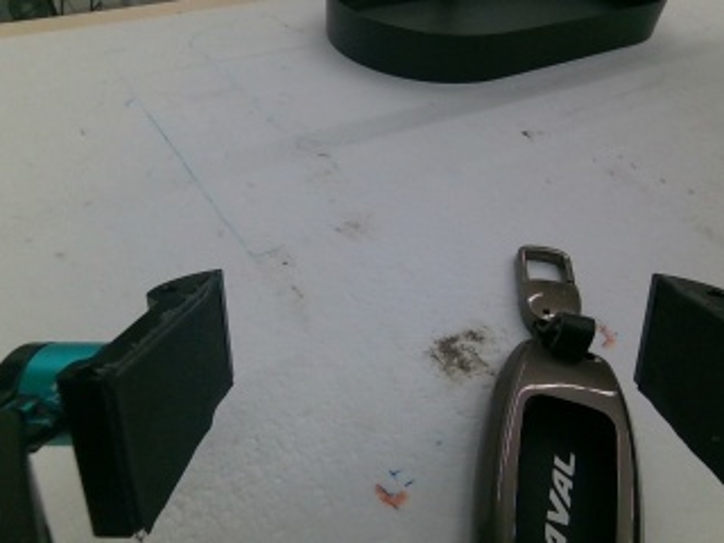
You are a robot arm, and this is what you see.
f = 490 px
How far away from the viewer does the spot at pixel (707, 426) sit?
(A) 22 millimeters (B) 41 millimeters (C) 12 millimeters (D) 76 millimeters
D
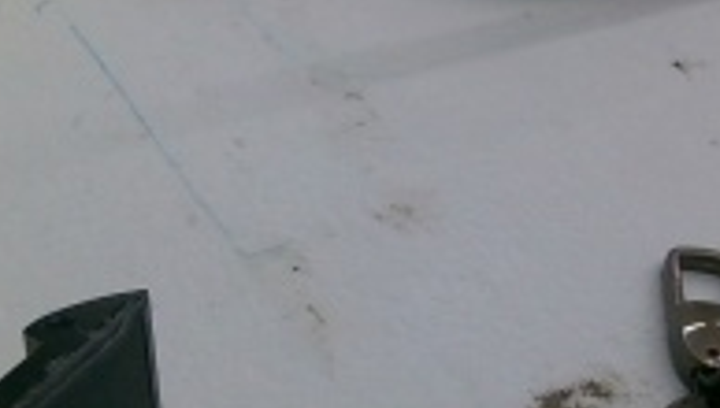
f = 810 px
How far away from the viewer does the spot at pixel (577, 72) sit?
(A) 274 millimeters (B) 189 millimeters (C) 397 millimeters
A
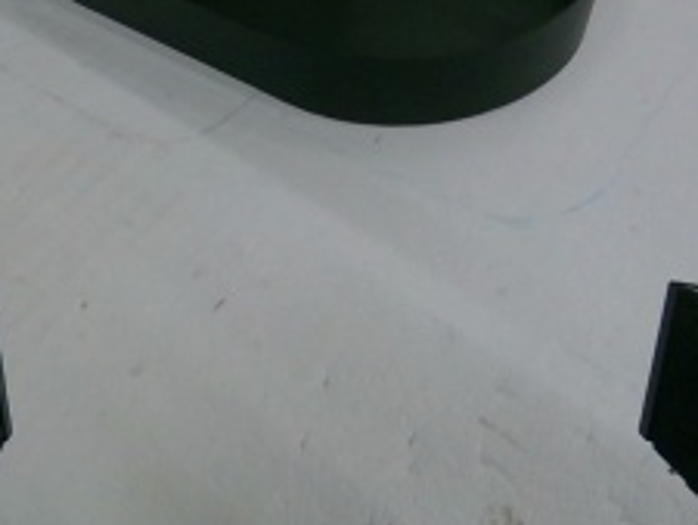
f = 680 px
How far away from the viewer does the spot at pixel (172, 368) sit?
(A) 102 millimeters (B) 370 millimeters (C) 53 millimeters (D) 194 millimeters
D
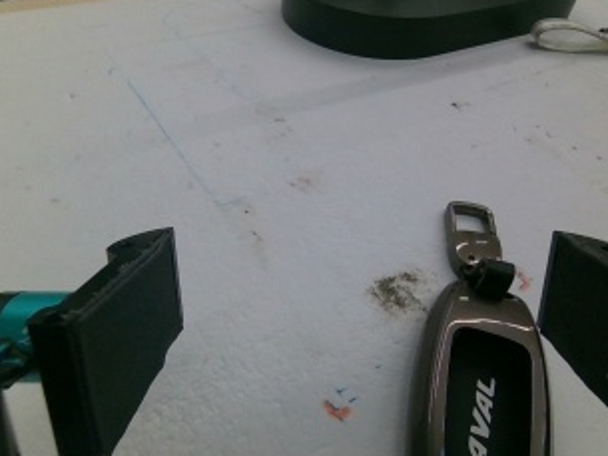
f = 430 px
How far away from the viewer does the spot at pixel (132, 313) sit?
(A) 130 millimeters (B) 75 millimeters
B
